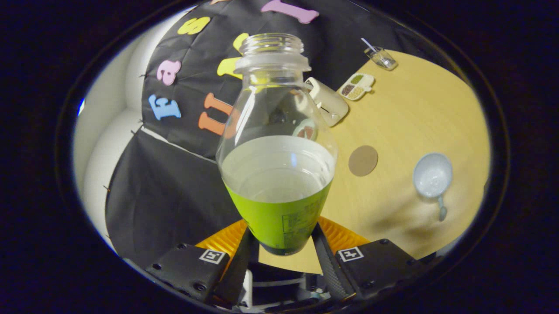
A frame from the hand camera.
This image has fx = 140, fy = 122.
**Question:** The tray at pixel column 357, row 86 farther than the bottle at pixel column 277, row 148 by?
**Answer:** 39.9 centimeters.

**Question:** I wonder if the coaster at pixel column 363, row 160 is further away from the camera than the box at pixel column 327, row 101.
**Answer:** No.

**Question:** Estimate the distance from the camera to point column 184, row 197.
**Answer:** 69.4 centimeters.

**Question:** If you stretched a string from the coaster at pixel column 363, row 160 straight to the box at pixel column 327, row 101, how long would it be?
**Answer:** 24.5 centimeters.

